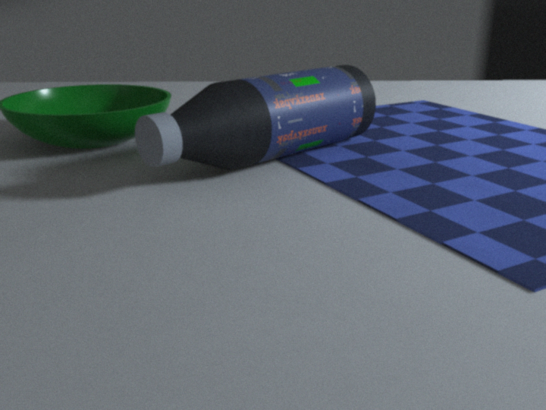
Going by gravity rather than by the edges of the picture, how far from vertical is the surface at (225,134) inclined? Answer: about 3°
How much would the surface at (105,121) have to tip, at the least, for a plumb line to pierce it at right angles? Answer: about 68°
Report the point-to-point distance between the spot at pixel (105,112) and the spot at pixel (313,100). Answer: about 14.1 cm
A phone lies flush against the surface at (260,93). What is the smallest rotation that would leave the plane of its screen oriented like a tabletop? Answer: about 40°
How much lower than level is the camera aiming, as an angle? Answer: about 21°
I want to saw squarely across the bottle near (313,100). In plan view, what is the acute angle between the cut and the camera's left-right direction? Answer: about 47°
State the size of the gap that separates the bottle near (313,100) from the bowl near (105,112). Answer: about 4.6 cm
